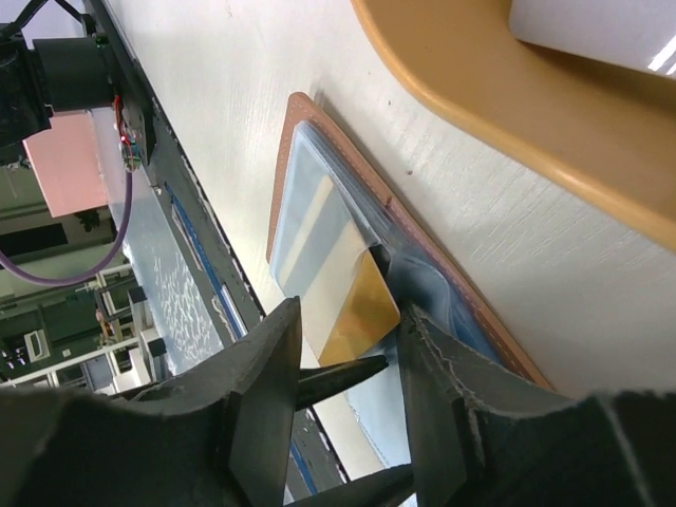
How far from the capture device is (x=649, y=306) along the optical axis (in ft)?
0.280

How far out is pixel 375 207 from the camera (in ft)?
0.460

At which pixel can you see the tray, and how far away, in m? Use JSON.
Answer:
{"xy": [584, 137], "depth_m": 0.053}

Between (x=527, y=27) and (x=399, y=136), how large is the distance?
0.062m

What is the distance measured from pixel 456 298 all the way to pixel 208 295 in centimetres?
29.7

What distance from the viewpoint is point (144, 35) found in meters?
0.350

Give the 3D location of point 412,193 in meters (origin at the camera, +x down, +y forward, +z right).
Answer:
(-0.018, 0.136, 0.022)

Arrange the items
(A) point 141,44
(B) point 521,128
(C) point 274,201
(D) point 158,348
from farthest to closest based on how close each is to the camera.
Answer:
1. (D) point 158,348
2. (A) point 141,44
3. (C) point 274,201
4. (B) point 521,128

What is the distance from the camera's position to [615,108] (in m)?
0.063

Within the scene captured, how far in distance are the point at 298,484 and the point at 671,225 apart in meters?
0.330

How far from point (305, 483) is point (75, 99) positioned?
37.9 centimetres

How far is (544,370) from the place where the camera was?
0.111 metres

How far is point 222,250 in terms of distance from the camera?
33.0cm

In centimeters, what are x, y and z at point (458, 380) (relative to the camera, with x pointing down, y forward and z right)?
(2.3, 8.0, 2.2)

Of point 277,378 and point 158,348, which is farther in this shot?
point 158,348

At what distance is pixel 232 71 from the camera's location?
0.736 ft

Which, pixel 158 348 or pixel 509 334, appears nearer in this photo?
pixel 509 334

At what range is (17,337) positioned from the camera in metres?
4.430
